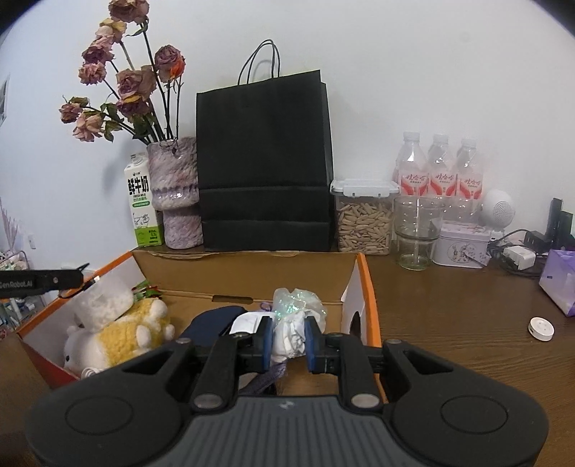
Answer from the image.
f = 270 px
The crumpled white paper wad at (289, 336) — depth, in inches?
About 5 inches
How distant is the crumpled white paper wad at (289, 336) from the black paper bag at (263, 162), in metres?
About 0.39 metres
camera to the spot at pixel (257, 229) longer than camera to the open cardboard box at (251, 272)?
Yes
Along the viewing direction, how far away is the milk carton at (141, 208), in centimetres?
About 57 centimetres
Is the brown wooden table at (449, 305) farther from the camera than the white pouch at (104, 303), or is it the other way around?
The brown wooden table
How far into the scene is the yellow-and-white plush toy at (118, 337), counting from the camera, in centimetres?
About 20 centimetres
